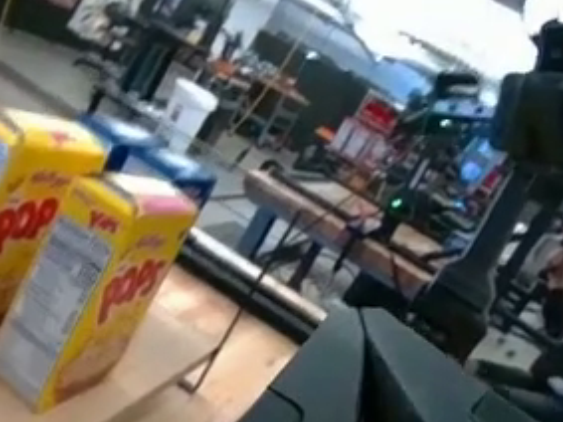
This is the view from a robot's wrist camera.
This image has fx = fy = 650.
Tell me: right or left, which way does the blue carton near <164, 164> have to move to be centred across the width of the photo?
right

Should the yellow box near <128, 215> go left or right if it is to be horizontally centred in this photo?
right

